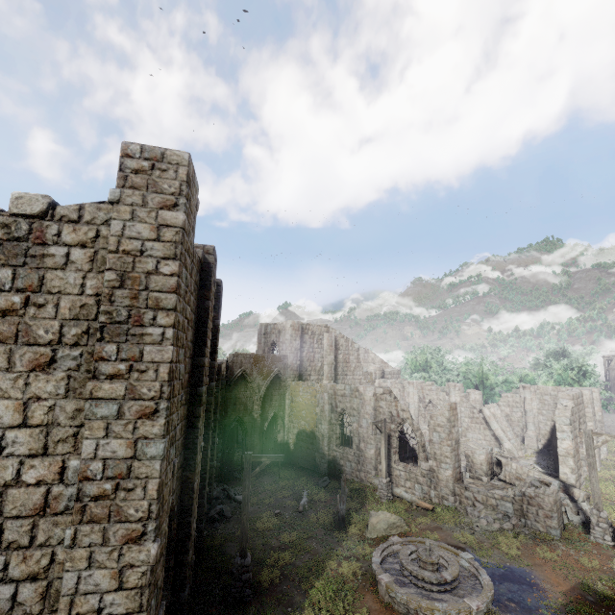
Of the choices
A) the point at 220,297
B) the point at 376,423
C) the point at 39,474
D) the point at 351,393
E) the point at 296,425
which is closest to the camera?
the point at 39,474

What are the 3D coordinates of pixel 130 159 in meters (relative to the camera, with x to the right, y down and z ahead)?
(-3.53, -2.93, 6.12)

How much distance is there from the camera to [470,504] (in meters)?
17.1

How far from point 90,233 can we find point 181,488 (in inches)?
317

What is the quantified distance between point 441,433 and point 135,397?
1812 centimetres

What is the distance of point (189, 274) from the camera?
23.2 feet

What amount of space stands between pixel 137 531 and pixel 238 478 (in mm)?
21598

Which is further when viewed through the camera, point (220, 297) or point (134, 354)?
point (220, 297)

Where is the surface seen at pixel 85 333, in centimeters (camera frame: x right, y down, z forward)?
(-416, 49, 575)

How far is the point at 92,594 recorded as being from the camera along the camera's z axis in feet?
16.1

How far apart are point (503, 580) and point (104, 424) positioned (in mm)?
14718

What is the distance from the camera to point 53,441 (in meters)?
5.41

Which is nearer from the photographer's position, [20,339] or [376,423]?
[20,339]

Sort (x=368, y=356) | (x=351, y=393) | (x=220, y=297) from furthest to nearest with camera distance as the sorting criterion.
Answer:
1. (x=368, y=356)
2. (x=351, y=393)
3. (x=220, y=297)

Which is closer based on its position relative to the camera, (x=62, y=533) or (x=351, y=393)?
(x=62, y=533)

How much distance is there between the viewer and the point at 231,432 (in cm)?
2453

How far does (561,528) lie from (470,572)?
261 inches

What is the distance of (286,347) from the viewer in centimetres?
3064

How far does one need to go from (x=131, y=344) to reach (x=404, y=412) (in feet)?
62.8

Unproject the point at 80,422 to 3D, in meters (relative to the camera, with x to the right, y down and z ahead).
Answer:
(-4.09, 2.07, 5.53)

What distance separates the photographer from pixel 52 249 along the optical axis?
586 centimetres

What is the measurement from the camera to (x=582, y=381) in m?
33.0

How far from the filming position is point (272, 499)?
19547 millimetres
